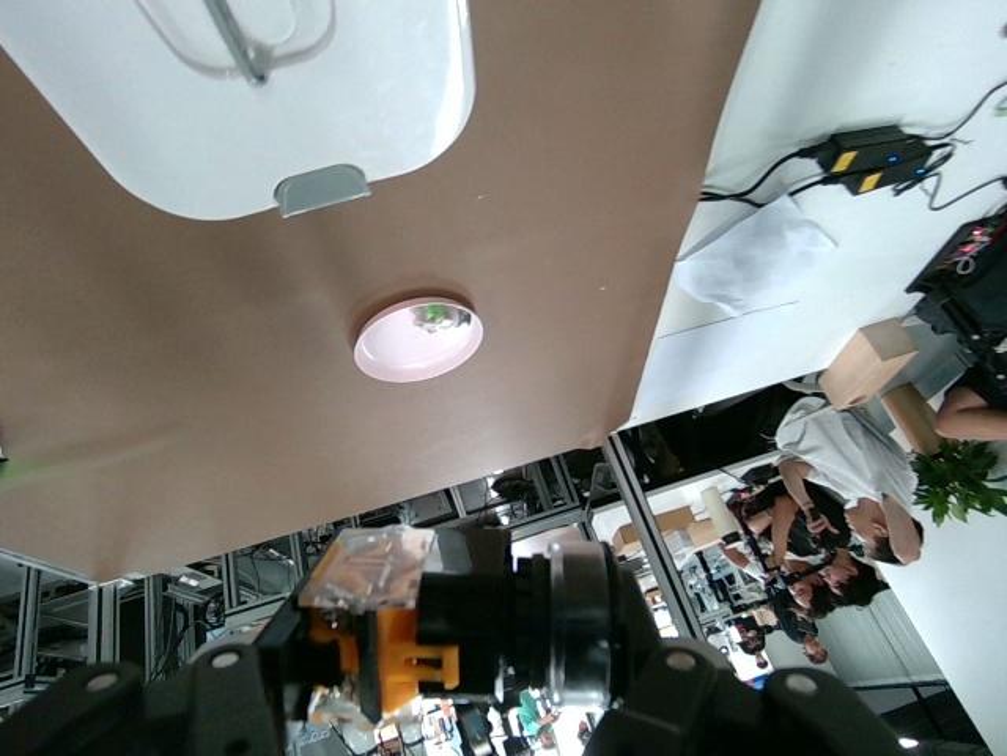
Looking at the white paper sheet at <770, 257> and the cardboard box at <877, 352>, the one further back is the cardboard box.
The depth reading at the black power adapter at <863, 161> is 80.0cm.
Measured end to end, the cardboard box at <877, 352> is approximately 24.0cm.
